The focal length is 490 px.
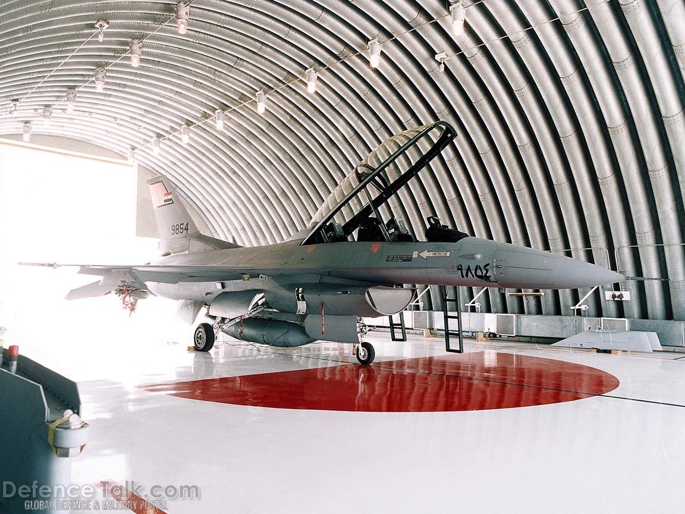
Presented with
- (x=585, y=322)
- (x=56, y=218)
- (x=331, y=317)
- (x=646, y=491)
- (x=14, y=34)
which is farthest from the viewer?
(x=56, y=218)

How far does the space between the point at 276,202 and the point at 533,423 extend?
15365mm

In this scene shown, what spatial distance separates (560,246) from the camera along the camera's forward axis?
1193 cm

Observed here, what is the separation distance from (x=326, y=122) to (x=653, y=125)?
27.5 ft

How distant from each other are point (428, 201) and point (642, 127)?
5753 millimetres

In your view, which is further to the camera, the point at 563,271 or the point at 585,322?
the point at 585,322

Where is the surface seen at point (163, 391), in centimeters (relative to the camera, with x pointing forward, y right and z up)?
(588, -214, -160)

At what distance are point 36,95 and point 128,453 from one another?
13.9 metres

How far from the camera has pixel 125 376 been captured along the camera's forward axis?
6805 mm

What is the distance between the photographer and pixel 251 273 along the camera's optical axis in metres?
9.21

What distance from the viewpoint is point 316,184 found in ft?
54.8

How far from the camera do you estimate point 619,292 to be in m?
11.4

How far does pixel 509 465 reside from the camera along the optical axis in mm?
3350

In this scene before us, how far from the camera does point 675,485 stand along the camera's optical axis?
9.80 ft

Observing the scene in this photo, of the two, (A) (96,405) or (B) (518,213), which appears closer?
(A) (96,405)

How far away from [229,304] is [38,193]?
1207 centimetres

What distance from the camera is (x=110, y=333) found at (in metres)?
14.4

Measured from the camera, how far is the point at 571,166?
11.0 meters

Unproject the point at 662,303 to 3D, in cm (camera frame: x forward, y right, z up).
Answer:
(1082, 704, -101)

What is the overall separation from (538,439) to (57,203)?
18204mm

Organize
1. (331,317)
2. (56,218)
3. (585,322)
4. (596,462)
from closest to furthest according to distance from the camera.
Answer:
(596,462) → (331,317) → (585,322) → (56,218)

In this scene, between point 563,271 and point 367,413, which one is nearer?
point 367,413

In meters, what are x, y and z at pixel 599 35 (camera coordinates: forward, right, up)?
(9.77, 5.09, 4.38)
